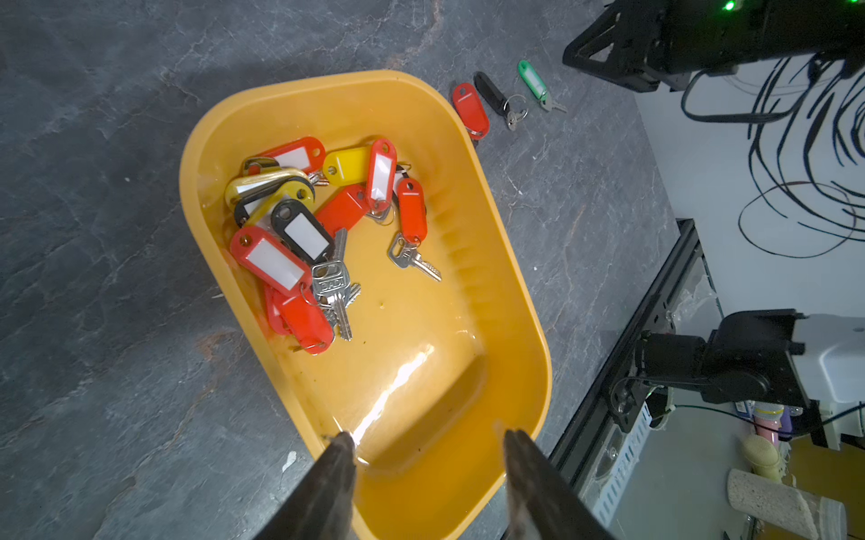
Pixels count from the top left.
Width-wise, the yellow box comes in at 162 mm.
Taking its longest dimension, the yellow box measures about 247 mm.
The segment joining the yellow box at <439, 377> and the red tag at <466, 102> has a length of 233 mm.
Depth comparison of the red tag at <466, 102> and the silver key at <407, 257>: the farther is the red tag.
